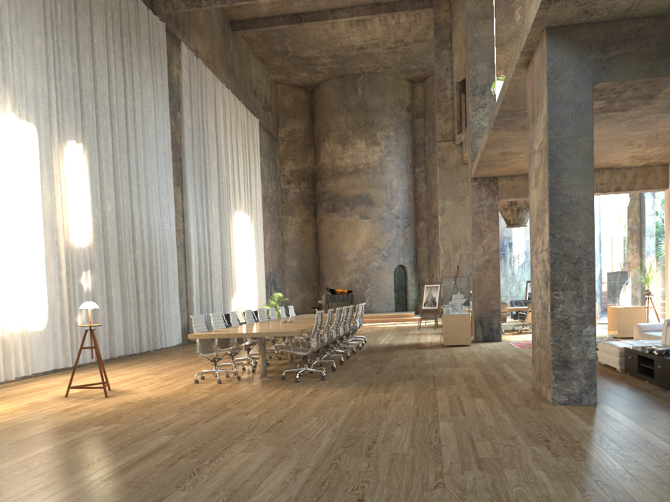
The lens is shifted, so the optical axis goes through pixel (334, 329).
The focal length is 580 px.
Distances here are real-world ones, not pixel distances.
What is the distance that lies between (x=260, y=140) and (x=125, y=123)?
11977mm

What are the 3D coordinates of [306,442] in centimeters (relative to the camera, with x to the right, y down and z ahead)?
(-24, 96, 487)

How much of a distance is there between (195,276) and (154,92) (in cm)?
507

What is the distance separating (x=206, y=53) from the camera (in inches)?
740

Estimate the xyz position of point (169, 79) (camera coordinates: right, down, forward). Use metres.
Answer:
(-4.60, -6.92, 15.95)

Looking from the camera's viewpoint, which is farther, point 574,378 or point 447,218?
point 447,218

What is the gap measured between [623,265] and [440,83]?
17.8 metres

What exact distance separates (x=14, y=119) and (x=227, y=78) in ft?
41.4

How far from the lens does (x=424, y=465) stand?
4084 millimetres

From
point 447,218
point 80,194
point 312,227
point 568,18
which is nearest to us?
point 568,18

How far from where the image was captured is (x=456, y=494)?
3.48m

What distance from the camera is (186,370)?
10331mm

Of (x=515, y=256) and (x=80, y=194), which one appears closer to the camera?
(x=80, y=194)

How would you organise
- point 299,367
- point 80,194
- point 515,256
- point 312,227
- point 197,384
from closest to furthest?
1. point 197,384
2. point 299,367
3. point 80,194
4. point 515,256
5. point 312,227

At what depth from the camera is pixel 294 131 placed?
28198 mm

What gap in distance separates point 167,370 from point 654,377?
766 centimetres

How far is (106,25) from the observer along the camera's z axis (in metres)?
12.5

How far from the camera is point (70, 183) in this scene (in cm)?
1115

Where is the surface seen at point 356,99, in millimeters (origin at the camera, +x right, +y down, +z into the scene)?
(1026, -10759, 26911)

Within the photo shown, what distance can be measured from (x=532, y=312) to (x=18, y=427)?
5.88m

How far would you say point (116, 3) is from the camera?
42.5 ft

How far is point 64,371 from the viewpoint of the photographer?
428 inches

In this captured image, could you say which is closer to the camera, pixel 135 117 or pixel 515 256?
pixel 135 117
